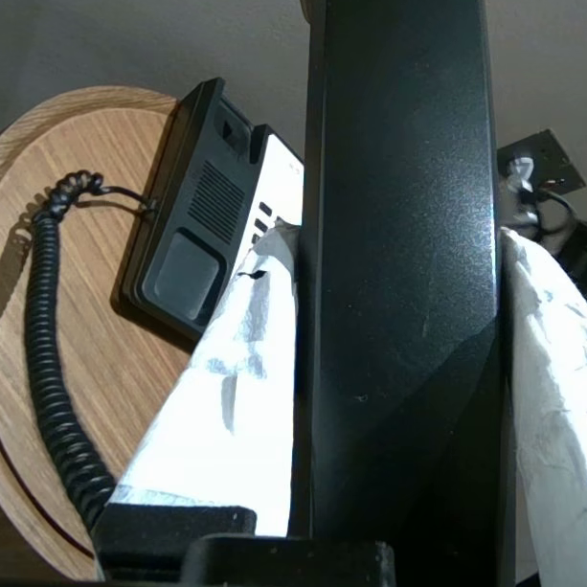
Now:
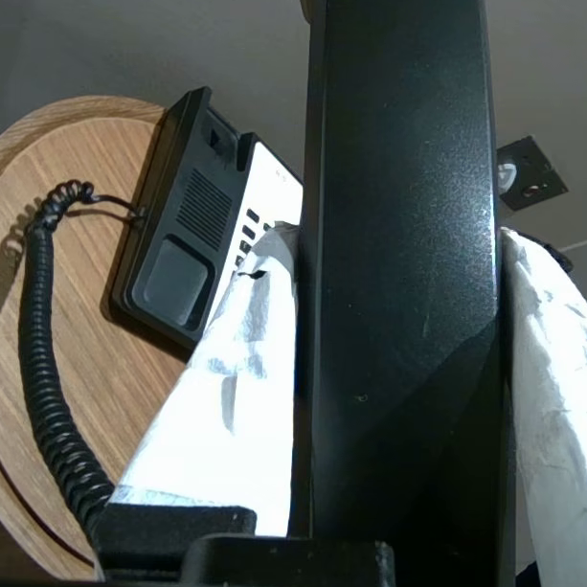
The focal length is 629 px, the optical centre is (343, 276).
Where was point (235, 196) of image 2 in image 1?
[247, 189]
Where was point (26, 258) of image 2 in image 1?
[33, 247]
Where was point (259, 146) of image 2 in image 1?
[272, 138]
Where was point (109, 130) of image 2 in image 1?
[121, 121]
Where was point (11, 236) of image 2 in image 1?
[20, 224]
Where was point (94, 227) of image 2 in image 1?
[104, 219]
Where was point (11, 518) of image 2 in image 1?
[19, 513]
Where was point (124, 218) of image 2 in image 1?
[136, 211]
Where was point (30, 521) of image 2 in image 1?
[37, 516]
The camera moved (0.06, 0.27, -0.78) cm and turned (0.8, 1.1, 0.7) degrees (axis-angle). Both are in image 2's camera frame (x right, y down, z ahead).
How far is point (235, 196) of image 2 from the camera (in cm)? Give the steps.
Same point in image 1: (247, 189)
Lens distortion: small
With the camera's turn undone = (247, 189) rotated by (-0.8, -1.1, -0.7) degrees = (234, 199)
Shift in y = 199 − 196 = 3 px, too small to triangulate
Depth ≈ 51.4 cm
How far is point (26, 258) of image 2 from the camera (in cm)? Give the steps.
Same point in image 1: (33, 247)
Lens distortion: small
With the camera's turn undone = (33, 247) rotated by (-0.8, -1.1, -0.7) degrees = (18, 259)
Shift in x = 18 − 26 = -8 px, too small to triangulate
Depth ≈ 38.5 cm
